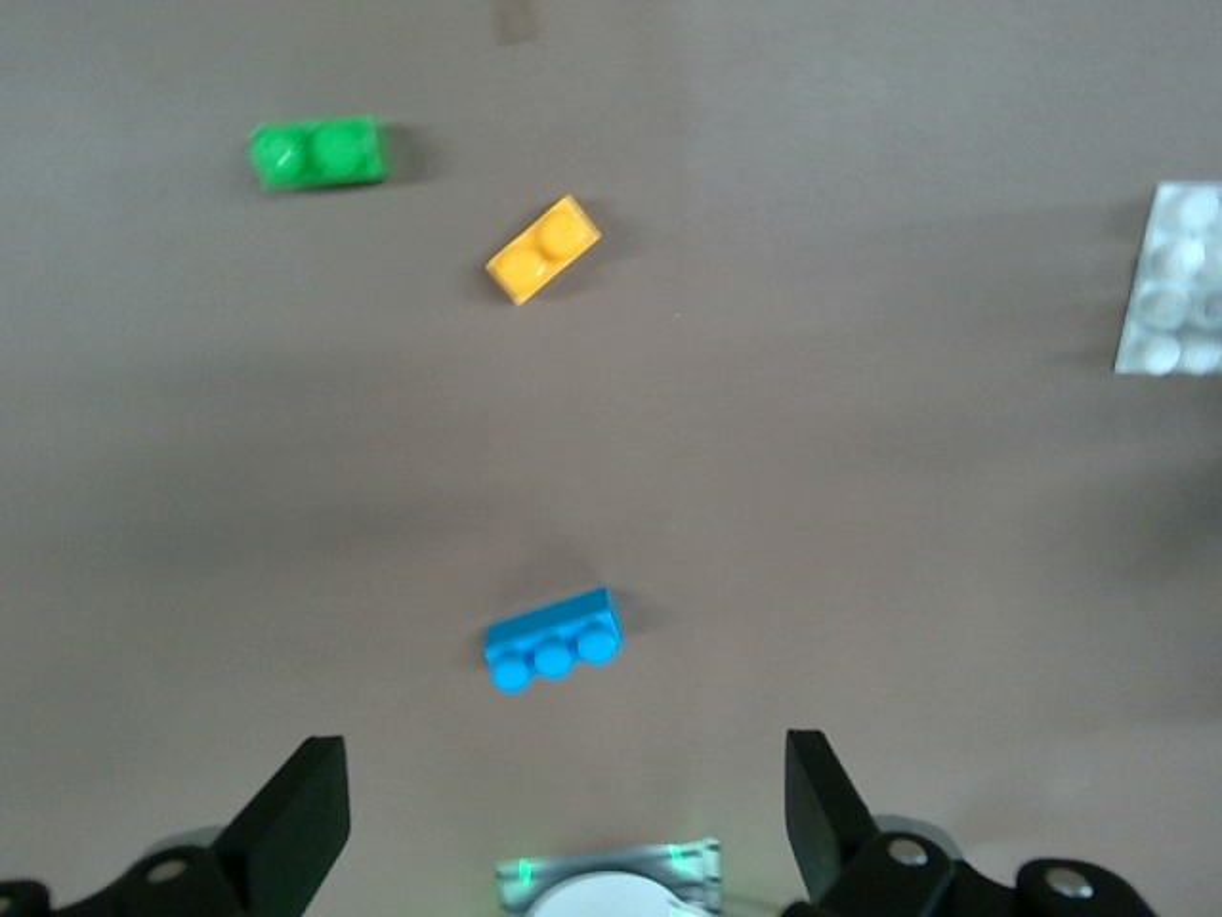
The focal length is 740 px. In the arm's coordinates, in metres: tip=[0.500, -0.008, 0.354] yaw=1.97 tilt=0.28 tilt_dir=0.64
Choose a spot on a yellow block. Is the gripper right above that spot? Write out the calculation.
Yellow block: pixel (562, 234)
Going straight down, the gripper lands at: (563, 375)
Offset right in the picture ≈ 0.003 m
Offset up in the picture ≈ 0.094 m
Picture right, in the arm's axes = (cos(yaw), sin(yaw)) = (cos(1.97), sin(1.97)) = (-0.389, 0.921)
Picture up, in the arm's axes = (-sin(yaw), cos(yaw)) = (-0.921, -0.389)
Move = offset right × picture right + offset up × picture up = 0.003 × (-0.389, 0.921) + 0.094 × (-0.921, -0.389) = (-0.088, -0.034) m
New position = tip + move = (0.500, -0.008) + (-0.088, -0.034) = (0.412, -0.042) m
Length of the move = √((-0.088)² + (-0.034)²) = 0.094 m
Lined up (within 0.02 m)? 0.094 ≥ 0.02, so no
